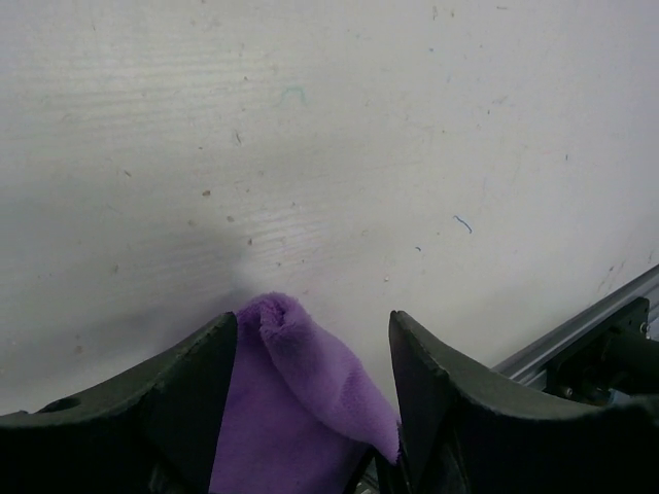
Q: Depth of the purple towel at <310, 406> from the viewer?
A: 19.7 centimeters, roughly.
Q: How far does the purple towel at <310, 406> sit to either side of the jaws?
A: Approximately 0.5 centimeters left.
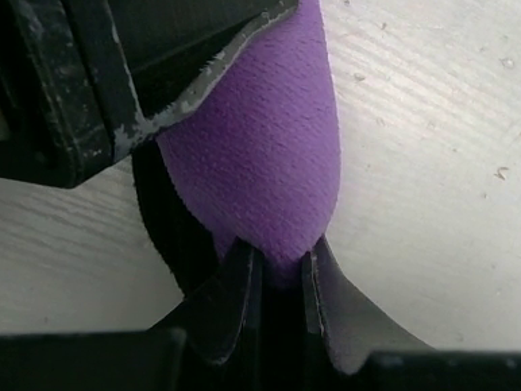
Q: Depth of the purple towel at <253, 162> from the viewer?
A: 12.0 centimeters, roughly.
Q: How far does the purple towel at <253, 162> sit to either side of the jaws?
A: Approximately 0.7 centimeters left.
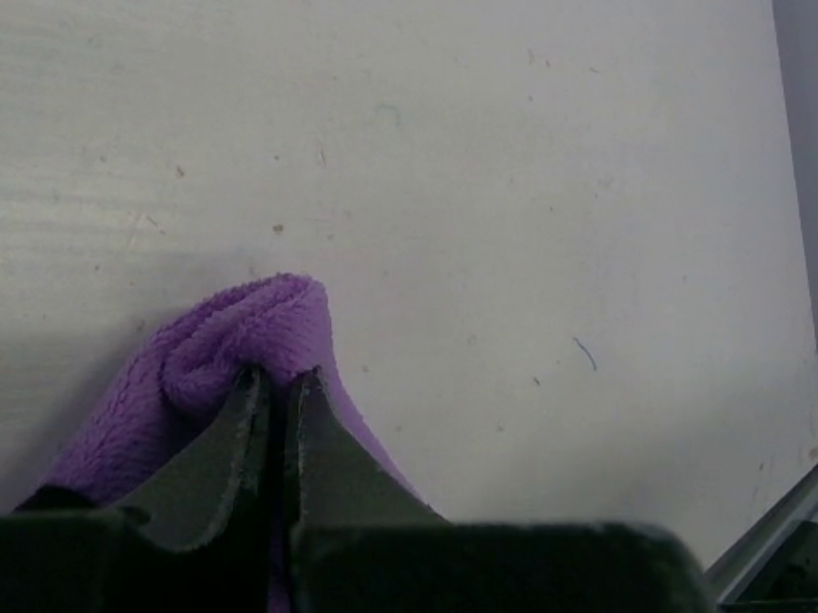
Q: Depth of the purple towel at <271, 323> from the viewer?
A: 14.1 centimeters, roughly.
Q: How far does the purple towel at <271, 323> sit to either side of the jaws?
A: Approximately 0.3 centimeters left.
